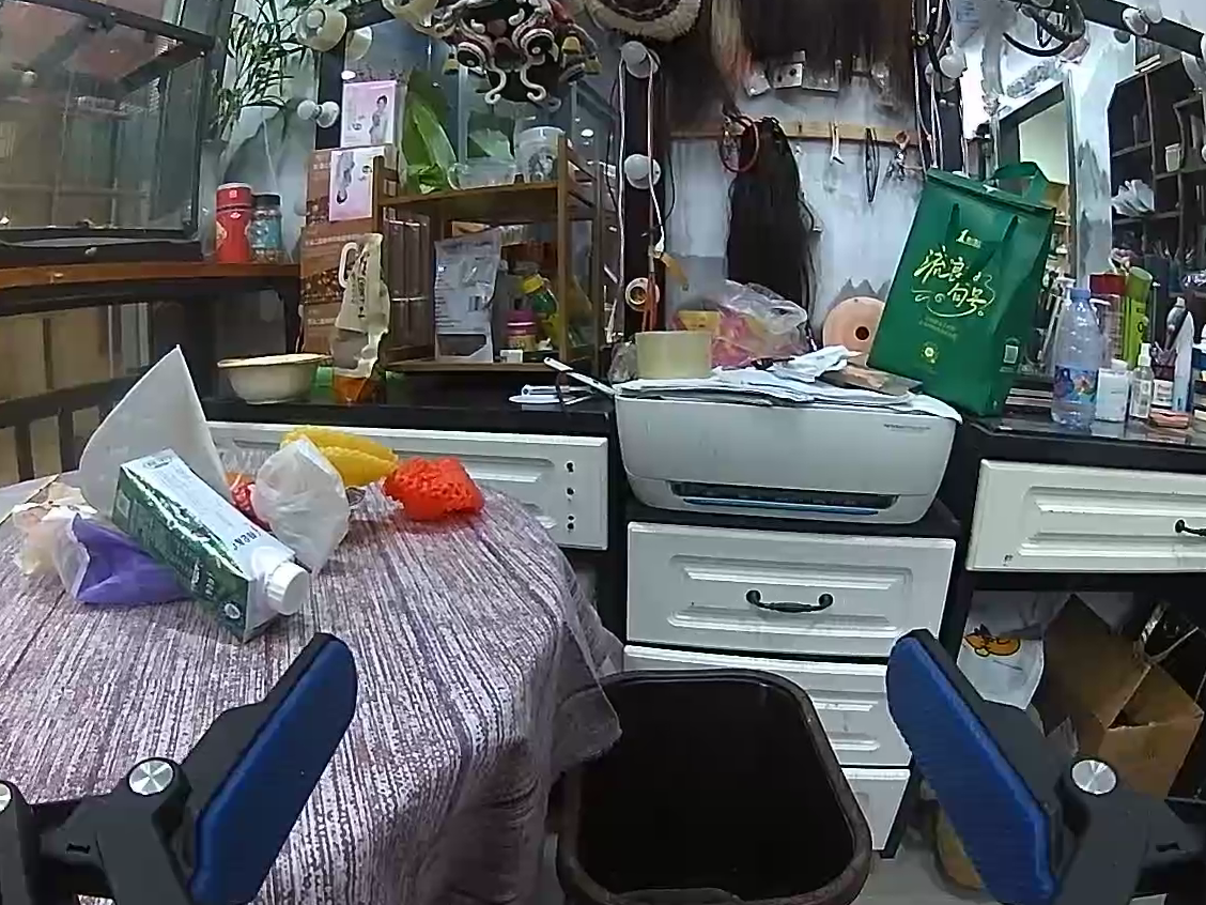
Prompt: Work out whether the carton @ (x=205, y=539) or the printer @ (x=788, y=448) is the more distant one.
Response: the printer

Prompt: What's the camera depth reading for the green bag @ (x=964, y=298)?
Response: 76.7 cm

Prompt: Say the depth of the dark trash bin @ (x=708, y=844).
Response: 62.1 cm

Prompt: Estimate the physical length of the printer @ (x=788, y=448) from the picture.
Response: 39.4 cm

